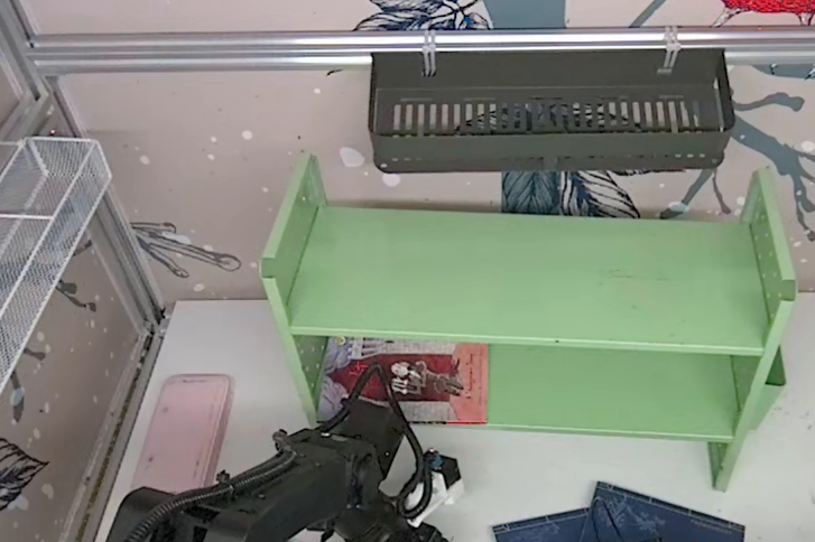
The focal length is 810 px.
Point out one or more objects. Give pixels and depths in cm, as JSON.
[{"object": "black hanging slotted basket", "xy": [431, 109], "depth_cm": 95.3}]
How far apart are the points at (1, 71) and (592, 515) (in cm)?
85.5
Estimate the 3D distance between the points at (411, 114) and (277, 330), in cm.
30.9
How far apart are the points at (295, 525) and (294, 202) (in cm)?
36.5
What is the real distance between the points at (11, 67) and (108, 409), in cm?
46.7
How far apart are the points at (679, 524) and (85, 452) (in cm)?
80.1
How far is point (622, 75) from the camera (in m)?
0.95
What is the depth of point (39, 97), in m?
0.96
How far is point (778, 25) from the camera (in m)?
0.95
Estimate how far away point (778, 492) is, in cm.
102.0
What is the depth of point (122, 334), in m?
1.24
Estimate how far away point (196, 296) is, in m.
1.25
